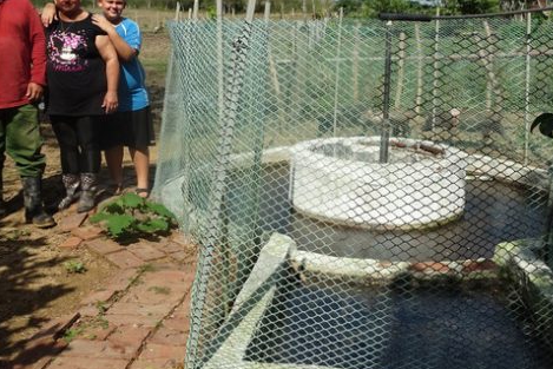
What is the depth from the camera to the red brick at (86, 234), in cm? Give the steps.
Opposite edges: (72, 235), (101, 230)
Actual span across the view ~ 21.3 cm
Span in the image = sqrt((101 - 72)**2 + (235 - 230)**2) = 29 px
Focal length ~ 640 px
Distance = focal length * actual span / span in the image = 640 * 21.3 / 29 = 470.1 cm
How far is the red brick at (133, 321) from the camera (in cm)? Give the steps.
Opposite edges: (104, 317), (163, 317)
Actual span across the view ~ 32.0 cm
Span in the image = 163 - 104 = 59 px
Distance = focal length * actual span / span in the image = 640 * 32.0 / 59 = 347.1 cm
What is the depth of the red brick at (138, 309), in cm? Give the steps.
Opposite edges: (109, 309), (169, 310)
Actual span across the view ~ 33.7 cm
Span in the image = sqrt((169 - 109)**2 + (310 - 309)**2) = 60 px
Distance = focal length * actual span / span in the image = 640 * 33.7 / 60 = 359.5 cm
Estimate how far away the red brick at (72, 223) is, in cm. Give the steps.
Opposite edges: (59, 232), (86, 213)
Actual span across the view ~ 24.8 cm
Span in the image = sqrt((86 - 59)**2 + (232 - 213)**2) = 33 px
Distance = focal length * actual span / span in the image = 640 * 24.8 / 33 = 481.0 cm
